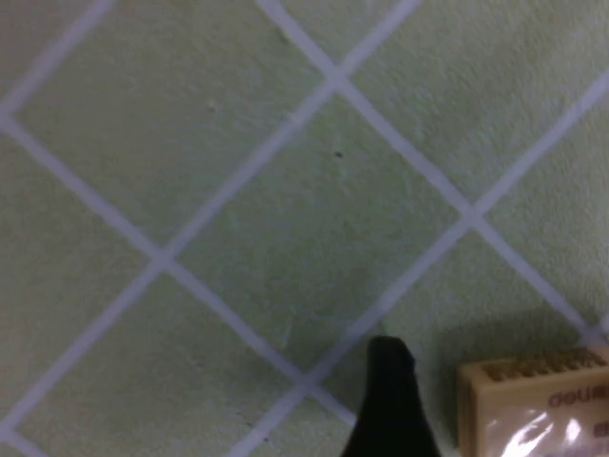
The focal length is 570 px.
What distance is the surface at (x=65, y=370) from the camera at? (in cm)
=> It's roughly 12.4 centimeters from the lens.
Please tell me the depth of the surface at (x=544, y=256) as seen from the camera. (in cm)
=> About 12.6 centimeters.
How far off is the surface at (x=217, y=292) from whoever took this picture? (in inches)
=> About 4.9 inches from the camera.
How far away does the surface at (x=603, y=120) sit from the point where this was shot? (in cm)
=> Estimated at 12.2 centimeters.
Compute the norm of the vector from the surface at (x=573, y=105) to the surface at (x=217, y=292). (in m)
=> Close to 0.085 meters.
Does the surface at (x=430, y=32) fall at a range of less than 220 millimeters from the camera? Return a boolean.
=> True
